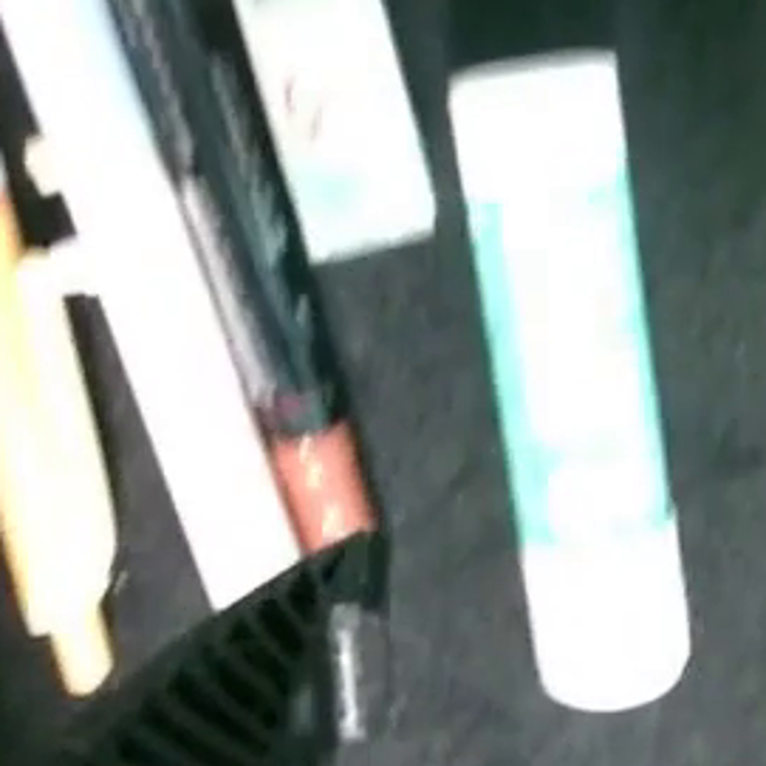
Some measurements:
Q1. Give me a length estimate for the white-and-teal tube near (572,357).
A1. About 9.3 cm.

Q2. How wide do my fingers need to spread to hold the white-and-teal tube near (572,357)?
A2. The white-and-teal tube near (572,357): about 2.1 cm.

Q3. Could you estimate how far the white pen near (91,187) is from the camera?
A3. It's roughly 16.0 cm from the lens.

